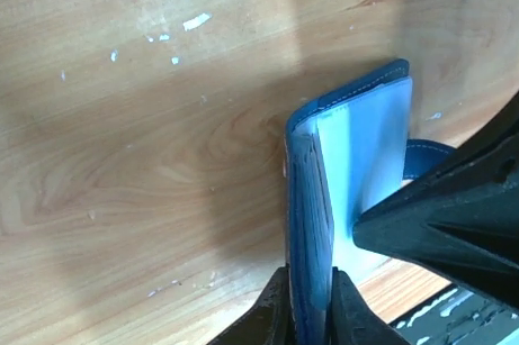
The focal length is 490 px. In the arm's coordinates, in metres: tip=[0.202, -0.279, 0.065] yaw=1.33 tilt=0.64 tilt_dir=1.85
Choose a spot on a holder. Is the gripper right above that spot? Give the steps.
Holder: pixel (340, 162)
Where the gripper would land: (233, 196)
Error right in the picture ~ 0.037 m
Error up in the picture ~ 0.013 m
Picture right, in the arm's axes = (cos(yaw), sin(yaw)) = (cos(1.33), sin(1.33)) = (0.238, 0.971)
Picture up, in the arm's axes = (-sin(yaw), cos(yaw)) = (-0.971, 0.238)
Move = error right * picture right + error up * picture up = 0.037 * (0.238, 0.971) + 0.013 * (-0.971, 0.238) = (-0.004, 0.039) m
New position = tip + move = (0.202, -0.279) + (-0.004, 0.039) = (0.198, -0.240) m
Distance to move = sqrt((-0.004)**2 + 0.039**2) = 0.039 m
Lined up (within 0.02 m)? 0.039 >= 0.02, so no
